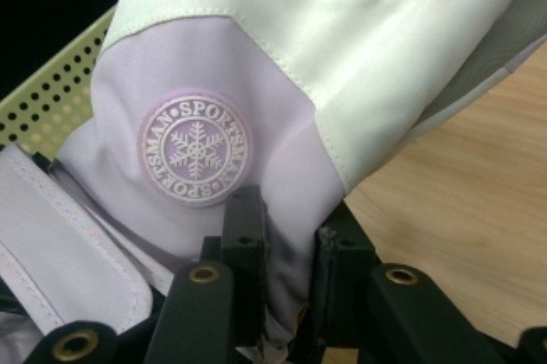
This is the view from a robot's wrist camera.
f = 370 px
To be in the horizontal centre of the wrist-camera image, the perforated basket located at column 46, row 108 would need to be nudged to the right.
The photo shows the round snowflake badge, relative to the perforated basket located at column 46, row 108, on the right.
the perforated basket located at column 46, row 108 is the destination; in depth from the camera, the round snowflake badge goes farther
